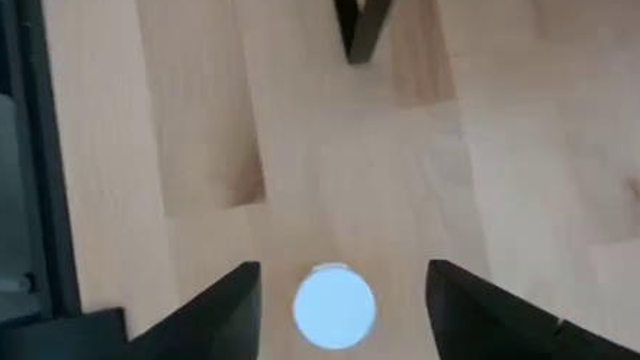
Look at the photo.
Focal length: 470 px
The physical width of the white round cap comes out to 26 millimetres.
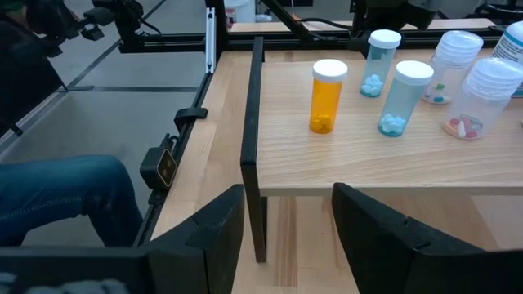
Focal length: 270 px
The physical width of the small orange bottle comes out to 22 millimetres.
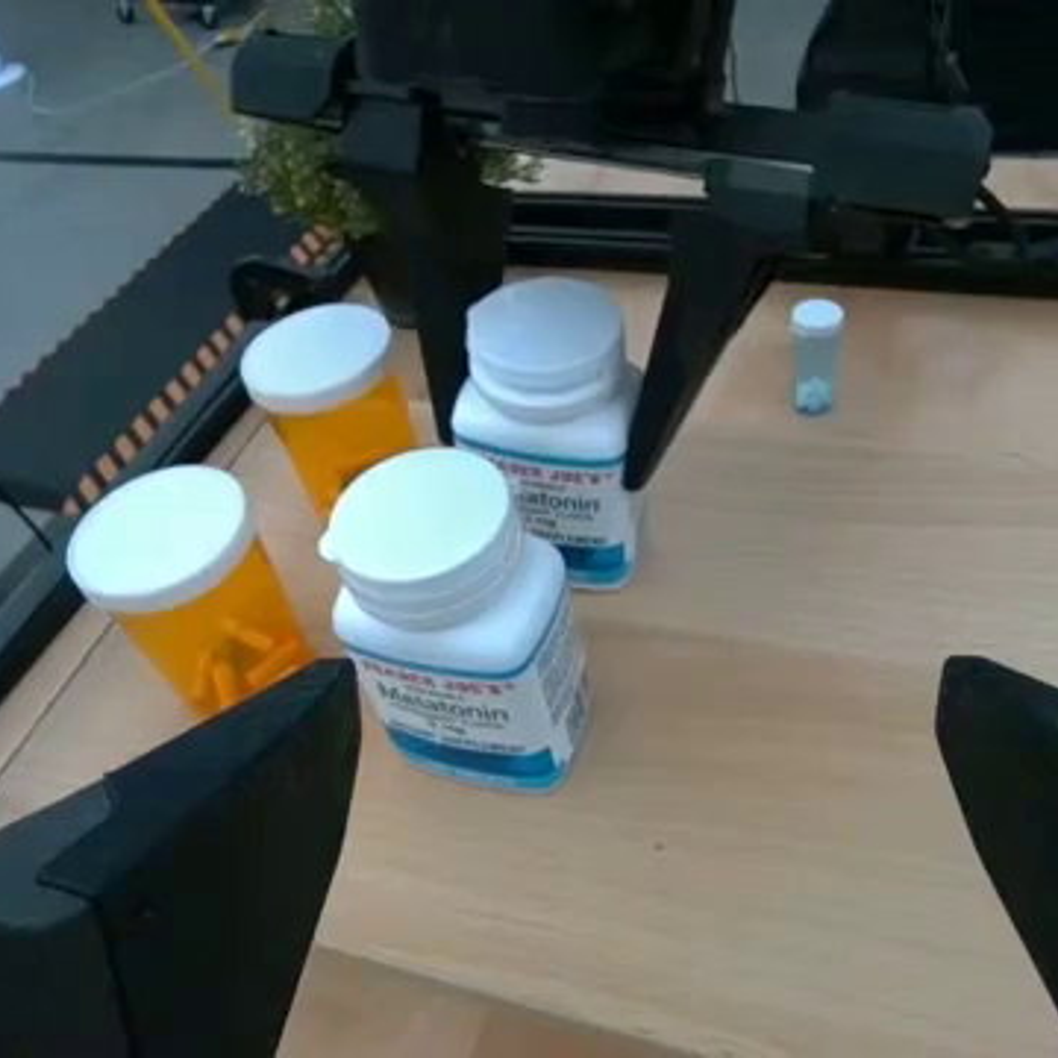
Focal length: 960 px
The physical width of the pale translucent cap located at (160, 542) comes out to 43 millimetres.
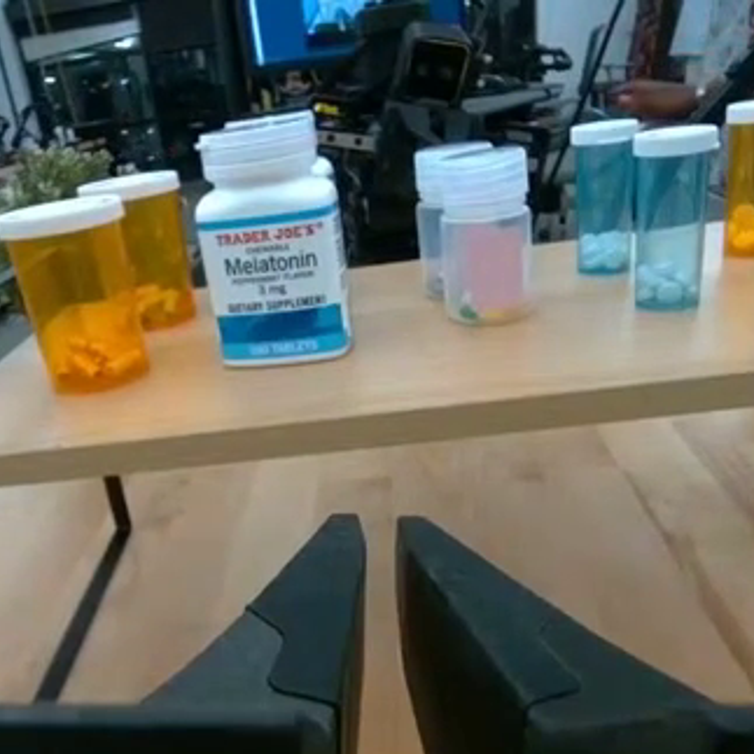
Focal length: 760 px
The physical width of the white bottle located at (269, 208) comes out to 49 millimetres.
